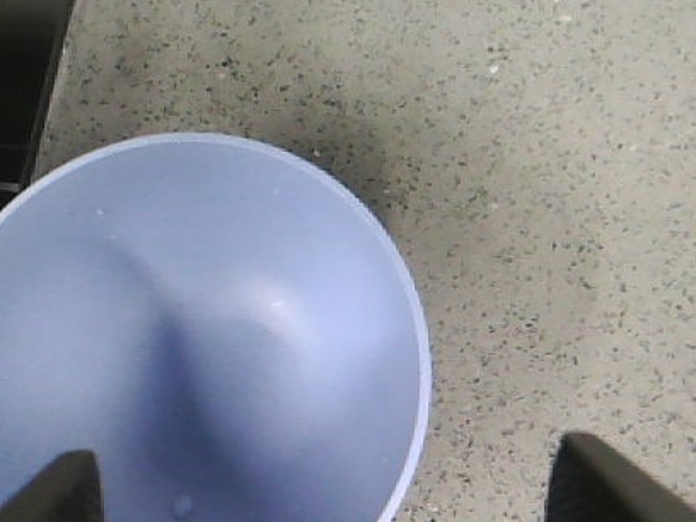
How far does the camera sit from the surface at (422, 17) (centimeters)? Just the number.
34.9
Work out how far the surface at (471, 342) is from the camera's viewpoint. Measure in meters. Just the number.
0.306
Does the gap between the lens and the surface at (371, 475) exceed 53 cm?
nope
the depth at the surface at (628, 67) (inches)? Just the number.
13.2
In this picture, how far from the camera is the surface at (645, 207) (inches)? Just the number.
12.5
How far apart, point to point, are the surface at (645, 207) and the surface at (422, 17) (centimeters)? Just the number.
11.8
